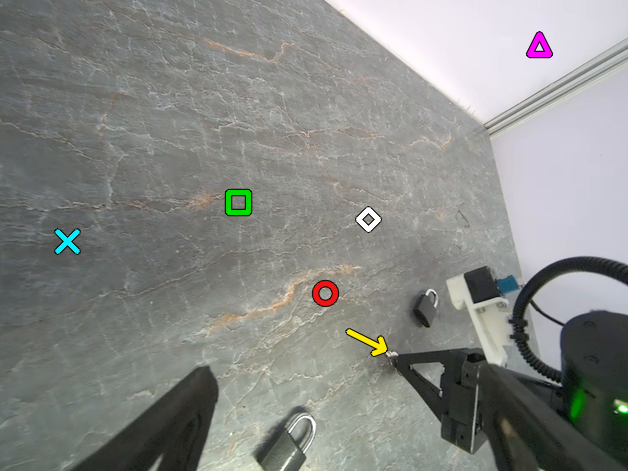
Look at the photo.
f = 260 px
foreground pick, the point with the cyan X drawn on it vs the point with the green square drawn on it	point with the cyan X drawn on it
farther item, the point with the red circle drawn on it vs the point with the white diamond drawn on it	point with the white diamond drawn on it
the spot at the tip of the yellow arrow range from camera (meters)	0.31
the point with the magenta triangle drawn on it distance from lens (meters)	0.51
